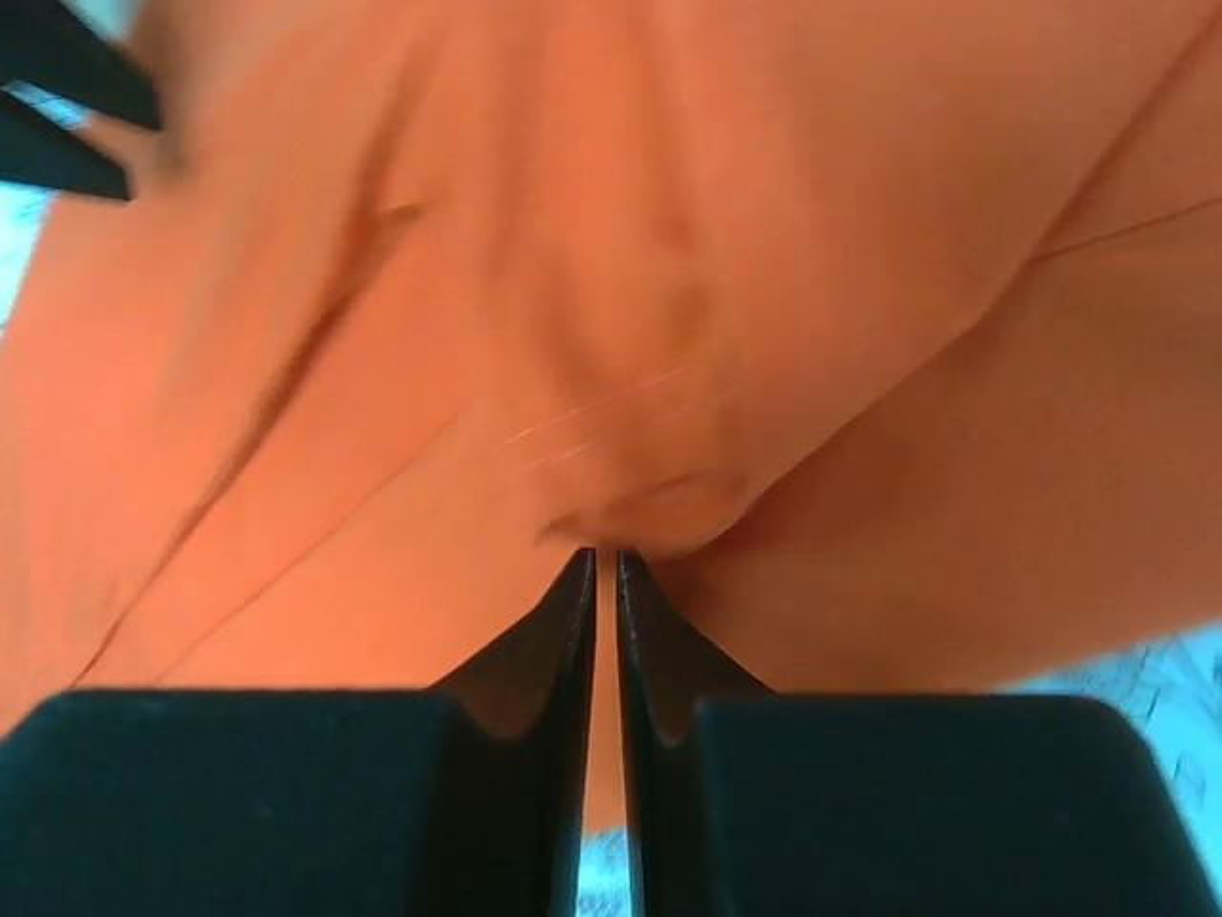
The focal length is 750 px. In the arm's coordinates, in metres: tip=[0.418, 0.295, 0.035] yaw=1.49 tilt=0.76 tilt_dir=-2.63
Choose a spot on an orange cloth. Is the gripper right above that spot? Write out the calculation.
Orange cloth: pixel (816, 300)
Going straight down, the gripper lands at: (614, 556)
Offset right in the picture ≈ 0.039 m
Offset up in the picture ≈ 0.052 m
Picture right, in the arm's axes = (cos(yaw), sin(yaw)) = (cos(1.49), sin(1.49)) = (0.081, 0.997)
Picture up, in the arm's axes = (-sin(yaw), cos(yaw)) = (-0.997, 0.081)
Move = offset right × picture right + offset up × picture up = 0.039 × (0.081, 0.997) + 0.052 × (-0.997, 0.081) = (-0.049, 0.043) m
New position = tip + move = (0.418, 0.295) + (-0.049, 0.043) = (0.369, 0.338) m
Distance to move = √((-0.049)² + 0.043²) = 0.065 m
Lined up (within 0.02 m)? 0.065 ≥ 0.02, so no
